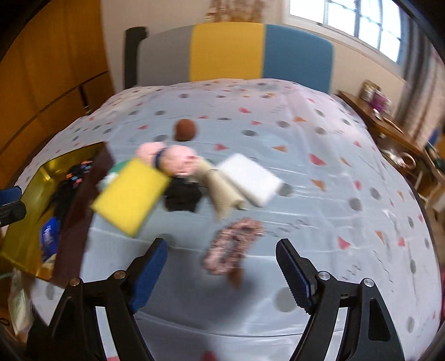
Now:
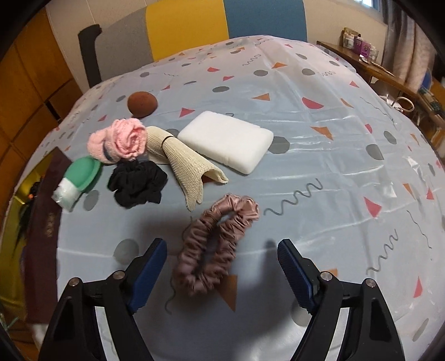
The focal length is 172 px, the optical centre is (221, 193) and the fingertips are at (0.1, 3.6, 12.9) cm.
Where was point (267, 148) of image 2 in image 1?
[277, 191]
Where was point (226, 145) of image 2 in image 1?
[250, 184]
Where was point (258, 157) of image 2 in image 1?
[270, 197]
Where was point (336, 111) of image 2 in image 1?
[333, 169]
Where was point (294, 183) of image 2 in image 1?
[289, 218]
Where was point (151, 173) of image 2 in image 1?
[195, 192]
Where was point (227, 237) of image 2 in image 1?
[242, 243]
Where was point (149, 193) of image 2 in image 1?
[190, 204]
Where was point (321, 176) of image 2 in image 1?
[310, 216]
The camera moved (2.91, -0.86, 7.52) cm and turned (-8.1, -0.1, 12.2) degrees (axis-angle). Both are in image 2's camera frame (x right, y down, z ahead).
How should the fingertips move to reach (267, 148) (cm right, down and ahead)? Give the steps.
Match in image 1: (277, 191)
Lens distortion: small
Without the rotation = (277, 191) rotated by (8.1, 0.1, -12.2) degrees = (274, 155)
Parallax in x = 274 - 267 = 7 px, too small to triangulate
Depth ≈ 17.2 cm
Right of the camera ≈ 4.9 cm
Down from the camera ≈ -4.9 cm
Offset = (right, down, depth) - fingertips = (4.9, -4.9, 17.2) - (0.1, 3.6, 12.9) = (4.8, -8.5, 4.3) cm
Would closing now pinch that exact spot? no
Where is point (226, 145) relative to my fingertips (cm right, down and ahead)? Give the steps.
Match in image 1: (250, 184)
Lens distortion: small
Without the rotation = (250, 184) rotated by (8.1, 0.1, -12.2) degrees = (246, 153)
Parallax in x = 246 - 226 = 20 px
Pixels from centre = 246 - 221 = 25 px
Depth = (focal length · move right - pixels from centre · move ahead) / parallax = (172 · 2.91 - 25 · 7.52) / 20 = (500.52 - 188) / 20 = 312.52 / 20 = 15.6 cm
Right of the camera ≈ 0.5 cm
Down from the camera ≈ -4.6 cm
Offset = (right, down, depth) - fingertips = (0.5, -4.6, 15.6) - (0.1, 3.6, 12.9) = (0.4, -8.2, 2.7) cm
Would closing now pinch that exact spot? no
